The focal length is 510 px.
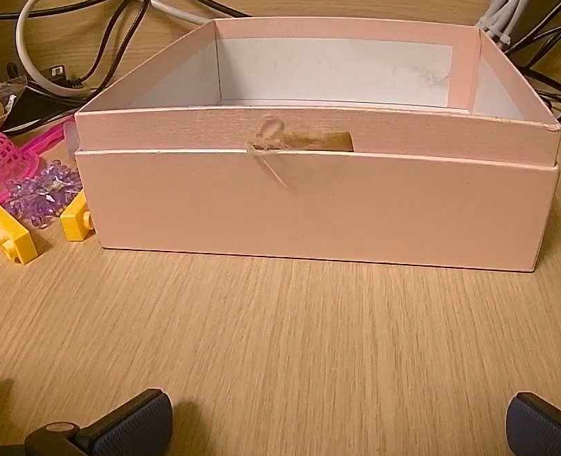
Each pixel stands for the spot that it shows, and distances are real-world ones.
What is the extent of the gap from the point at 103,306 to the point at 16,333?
0.041m

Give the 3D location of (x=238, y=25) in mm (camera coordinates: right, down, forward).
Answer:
(-34, -150, 357)

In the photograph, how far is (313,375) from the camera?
0.167 m

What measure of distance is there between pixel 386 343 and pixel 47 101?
1.221 feet

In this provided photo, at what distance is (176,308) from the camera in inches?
7.88

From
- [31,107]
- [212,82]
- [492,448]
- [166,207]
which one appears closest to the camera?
[492,448]

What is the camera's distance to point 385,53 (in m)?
0.347

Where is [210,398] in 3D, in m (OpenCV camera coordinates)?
(-0.024, 0.055, 0.161)

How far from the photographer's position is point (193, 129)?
194 millimetres

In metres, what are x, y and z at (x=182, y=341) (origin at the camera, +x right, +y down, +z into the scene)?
(-0.037, 0.041, 0.184)

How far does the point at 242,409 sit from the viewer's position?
0.514 ft

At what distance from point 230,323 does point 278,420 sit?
50mm

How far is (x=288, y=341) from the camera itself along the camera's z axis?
18.1 centimetres

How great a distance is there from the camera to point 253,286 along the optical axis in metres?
0.208

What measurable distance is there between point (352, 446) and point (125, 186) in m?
0.141

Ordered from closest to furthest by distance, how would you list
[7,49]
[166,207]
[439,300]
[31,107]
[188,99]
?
[439,300], [166,207], [188,99], [31,107], [7,49]

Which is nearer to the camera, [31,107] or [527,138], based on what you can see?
[527,138]

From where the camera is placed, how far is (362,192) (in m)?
0.194

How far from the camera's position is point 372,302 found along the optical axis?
0.196 meters

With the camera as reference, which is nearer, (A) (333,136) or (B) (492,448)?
(B) (492,448)

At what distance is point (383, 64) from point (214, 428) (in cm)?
28.6

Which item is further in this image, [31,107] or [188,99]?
[31,107]

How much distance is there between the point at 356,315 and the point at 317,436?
56 mm
